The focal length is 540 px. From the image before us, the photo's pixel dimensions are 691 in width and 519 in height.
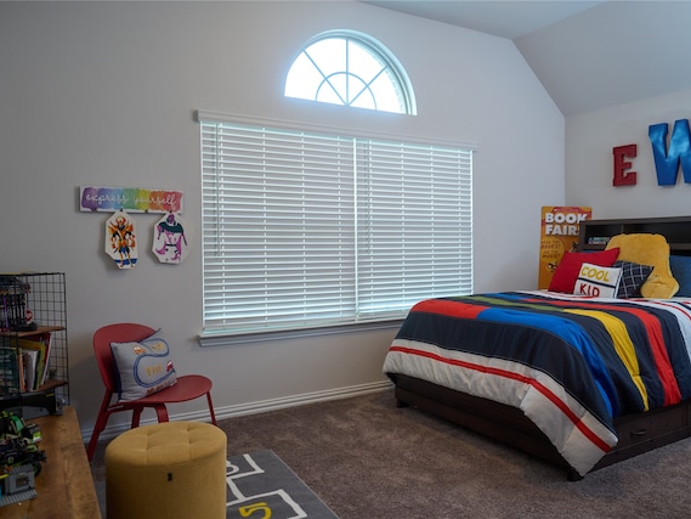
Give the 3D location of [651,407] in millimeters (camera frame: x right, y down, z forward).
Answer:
(1522, 737, 2666)

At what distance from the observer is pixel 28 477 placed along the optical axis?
1653 mm

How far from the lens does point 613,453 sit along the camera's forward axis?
260 centimetres

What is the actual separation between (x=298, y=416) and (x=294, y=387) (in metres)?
0.28

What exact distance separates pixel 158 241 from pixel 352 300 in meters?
1.46

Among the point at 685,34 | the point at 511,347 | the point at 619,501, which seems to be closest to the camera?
the point at 619,501

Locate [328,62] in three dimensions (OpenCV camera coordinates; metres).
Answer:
(-0.13, -1.46, 3.99)

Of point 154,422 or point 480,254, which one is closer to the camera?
point 154,422

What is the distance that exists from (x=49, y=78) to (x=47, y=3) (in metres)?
0.41

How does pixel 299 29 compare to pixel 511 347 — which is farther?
pixel 299 29

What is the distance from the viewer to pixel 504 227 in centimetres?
472

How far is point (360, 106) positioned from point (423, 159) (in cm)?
66

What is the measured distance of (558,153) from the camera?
200 inches

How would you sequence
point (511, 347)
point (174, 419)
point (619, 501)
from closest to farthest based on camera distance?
point (619, 501) → point (511, 347) → point (174, 419)

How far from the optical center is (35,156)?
2.94m

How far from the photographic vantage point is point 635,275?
373 cm

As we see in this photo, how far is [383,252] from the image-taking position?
410 cm

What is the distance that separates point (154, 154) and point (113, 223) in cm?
48

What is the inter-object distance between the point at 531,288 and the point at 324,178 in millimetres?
2332

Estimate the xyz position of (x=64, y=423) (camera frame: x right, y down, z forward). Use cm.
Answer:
(-120, 70, 230)

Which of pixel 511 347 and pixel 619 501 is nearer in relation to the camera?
pixel 619 501

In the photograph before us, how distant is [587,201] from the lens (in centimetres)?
497

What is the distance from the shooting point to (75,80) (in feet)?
9.99
